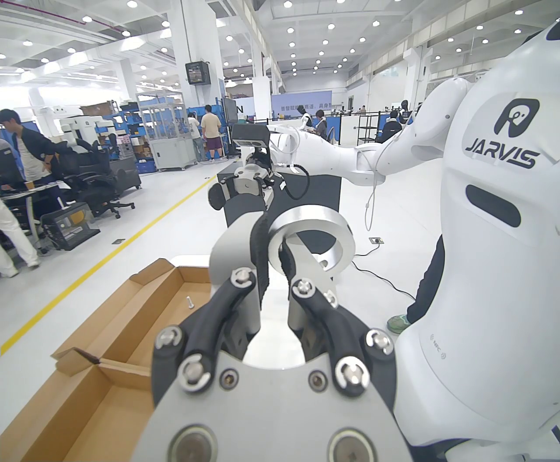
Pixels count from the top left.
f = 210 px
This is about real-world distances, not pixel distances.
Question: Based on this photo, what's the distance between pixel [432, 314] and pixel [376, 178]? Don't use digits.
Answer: Thirty-nine centimetres

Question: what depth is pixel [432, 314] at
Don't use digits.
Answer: Thirty-three centimetres

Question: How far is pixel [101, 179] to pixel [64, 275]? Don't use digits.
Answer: One hundred eighty centimetres

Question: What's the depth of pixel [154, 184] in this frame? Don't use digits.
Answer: Four hundred eighty-one centimetres

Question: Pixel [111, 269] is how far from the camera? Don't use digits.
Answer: Two hundred three centimetres

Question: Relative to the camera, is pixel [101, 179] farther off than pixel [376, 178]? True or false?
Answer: True

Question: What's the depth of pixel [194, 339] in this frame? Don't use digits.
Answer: Seven centimetres

